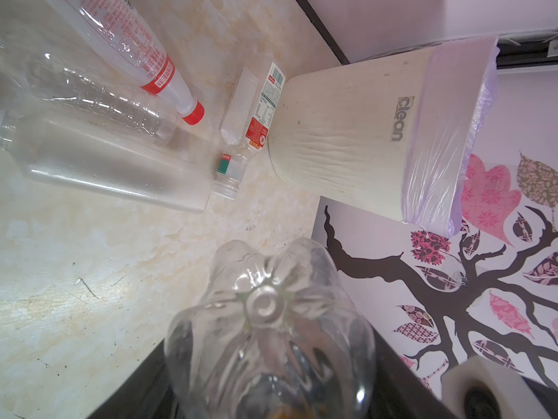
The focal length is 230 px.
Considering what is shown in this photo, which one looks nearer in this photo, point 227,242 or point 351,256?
point 227,242

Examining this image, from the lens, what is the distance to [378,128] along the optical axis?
0.305m

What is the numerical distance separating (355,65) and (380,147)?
14.9 cm

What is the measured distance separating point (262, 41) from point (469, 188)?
52.4 cm

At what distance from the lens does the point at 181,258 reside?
361 mm

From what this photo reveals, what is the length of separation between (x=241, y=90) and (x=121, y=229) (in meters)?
0.257

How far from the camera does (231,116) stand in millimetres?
366

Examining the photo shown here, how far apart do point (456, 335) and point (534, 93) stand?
49.6cm

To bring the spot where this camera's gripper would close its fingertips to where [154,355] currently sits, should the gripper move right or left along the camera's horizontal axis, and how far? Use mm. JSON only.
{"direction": "left", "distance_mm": 34}

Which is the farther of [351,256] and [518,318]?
[351,256]

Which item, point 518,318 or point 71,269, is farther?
point 518,318

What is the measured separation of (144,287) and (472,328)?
64.3cm

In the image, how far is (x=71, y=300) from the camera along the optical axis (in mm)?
260

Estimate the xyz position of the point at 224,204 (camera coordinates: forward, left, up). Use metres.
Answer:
(0.401, 0.096, 0.009)

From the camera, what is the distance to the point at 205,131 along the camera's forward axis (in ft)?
1.116

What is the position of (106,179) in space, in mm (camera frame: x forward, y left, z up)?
(215, 165, 27)

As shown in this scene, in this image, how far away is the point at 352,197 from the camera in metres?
0.387

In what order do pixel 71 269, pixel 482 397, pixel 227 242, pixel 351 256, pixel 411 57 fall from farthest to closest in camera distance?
pixel 351 256 > pixel 227 242 > pixel 411 57 > pixel 71 269 > pixel 482 397

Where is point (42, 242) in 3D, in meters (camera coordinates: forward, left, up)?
(0.228, 0.239, -0.030)

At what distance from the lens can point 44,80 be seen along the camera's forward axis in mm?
201

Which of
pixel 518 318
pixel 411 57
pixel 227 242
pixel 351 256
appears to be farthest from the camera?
pixel 351 256

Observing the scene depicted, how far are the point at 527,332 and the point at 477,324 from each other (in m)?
0.072

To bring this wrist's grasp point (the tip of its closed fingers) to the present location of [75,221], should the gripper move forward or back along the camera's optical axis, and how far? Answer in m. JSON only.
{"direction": "forward", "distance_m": 0.149}

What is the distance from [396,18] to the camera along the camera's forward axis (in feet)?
1.634

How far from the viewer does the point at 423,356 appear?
571 millimetres

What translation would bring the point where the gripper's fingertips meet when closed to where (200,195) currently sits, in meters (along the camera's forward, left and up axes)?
(0.195, 0.095, 0.064)

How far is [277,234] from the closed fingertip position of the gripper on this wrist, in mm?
451
